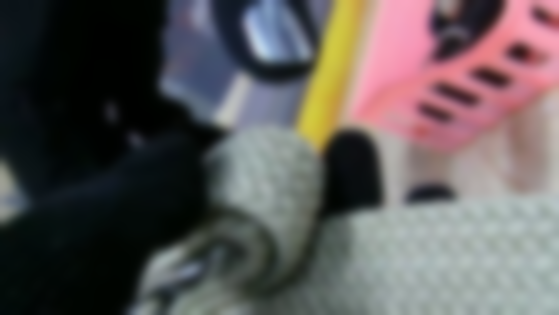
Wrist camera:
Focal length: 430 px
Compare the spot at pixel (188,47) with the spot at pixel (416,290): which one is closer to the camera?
spot at pixel (416,290)

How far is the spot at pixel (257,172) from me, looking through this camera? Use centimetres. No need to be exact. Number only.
10

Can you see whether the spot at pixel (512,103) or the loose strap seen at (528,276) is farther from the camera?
spot at pixel (512,103)

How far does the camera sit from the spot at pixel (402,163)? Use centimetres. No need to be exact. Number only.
41

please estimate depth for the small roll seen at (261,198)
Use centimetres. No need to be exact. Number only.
10

